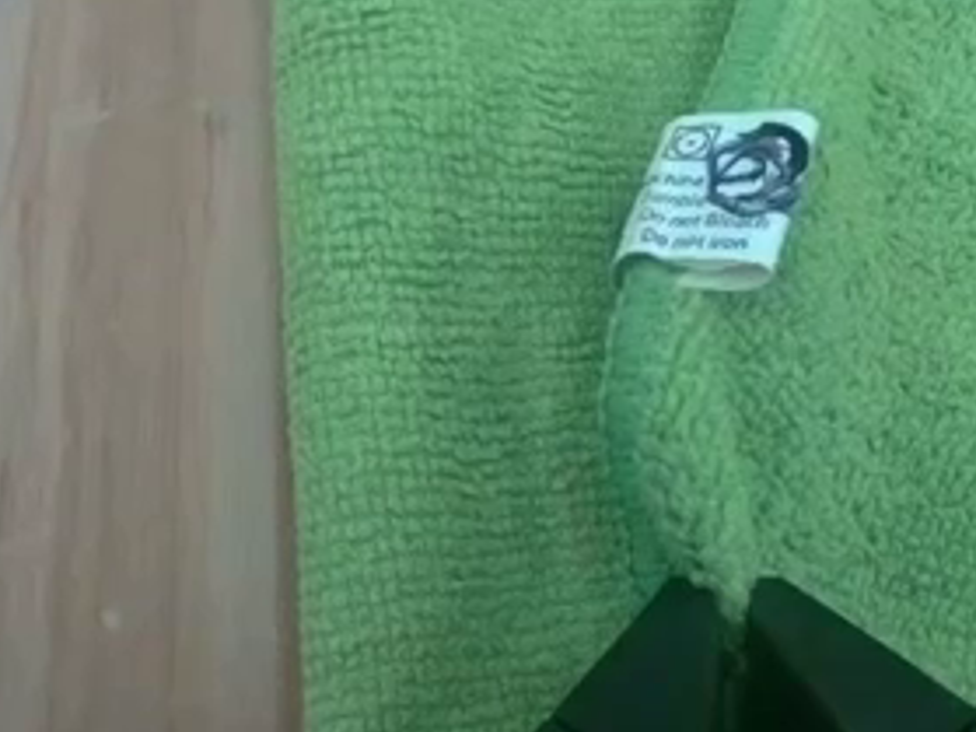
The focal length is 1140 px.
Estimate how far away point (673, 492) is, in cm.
11.8
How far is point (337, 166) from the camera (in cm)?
12.5
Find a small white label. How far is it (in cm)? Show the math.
Location: (725, 183)
Edges: (651, 166), (793, 215)
Size in the image = sqrt((793 - 651)^2 + (215 - 166)^2) = 150 px
Physical size: about 1.7 cm
Depth = focal length * physical size / size in the image = 1140 * 1.7 / 150 = 12.9 cm
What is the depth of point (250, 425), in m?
0.120
